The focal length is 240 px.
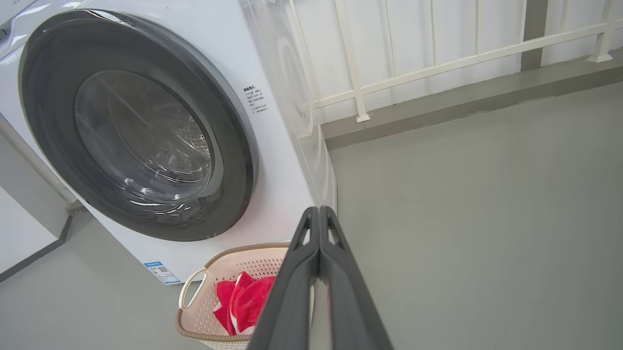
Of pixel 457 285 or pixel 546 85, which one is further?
pixel 546 85

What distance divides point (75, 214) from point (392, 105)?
8.460ft

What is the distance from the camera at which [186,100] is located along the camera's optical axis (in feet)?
1.408

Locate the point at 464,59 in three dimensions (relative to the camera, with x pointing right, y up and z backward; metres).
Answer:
(0.785, 0.694, -1.186)

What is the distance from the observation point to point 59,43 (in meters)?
0.377

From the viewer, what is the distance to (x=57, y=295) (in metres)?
1.047

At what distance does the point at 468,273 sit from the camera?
0.565m

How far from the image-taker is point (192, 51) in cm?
38.9

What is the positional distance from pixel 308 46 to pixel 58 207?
2182 millimetres

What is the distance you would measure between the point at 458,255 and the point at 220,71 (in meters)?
0.691

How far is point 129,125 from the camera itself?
54.5cm

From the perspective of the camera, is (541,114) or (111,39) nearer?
(111,39)

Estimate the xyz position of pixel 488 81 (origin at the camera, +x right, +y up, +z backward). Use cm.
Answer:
(101.7, 64.9, -132.6)

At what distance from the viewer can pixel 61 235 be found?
159.6cm

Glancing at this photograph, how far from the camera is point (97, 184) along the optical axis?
0.569 meters

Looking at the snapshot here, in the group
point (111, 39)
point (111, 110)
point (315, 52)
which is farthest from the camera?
point (315, 52)

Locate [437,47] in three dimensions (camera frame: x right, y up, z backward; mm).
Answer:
(642, 751, -1182)

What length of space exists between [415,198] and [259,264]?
57.2 centimetres

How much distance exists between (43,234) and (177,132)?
1.811 meters

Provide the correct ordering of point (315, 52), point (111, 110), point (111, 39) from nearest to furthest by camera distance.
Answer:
point (111, 39)
point (111, 110)
point (315, 52)

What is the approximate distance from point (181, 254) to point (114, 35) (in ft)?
1.875

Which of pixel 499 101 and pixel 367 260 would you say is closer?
pixel 367 260

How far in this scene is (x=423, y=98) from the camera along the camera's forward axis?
1420 mm
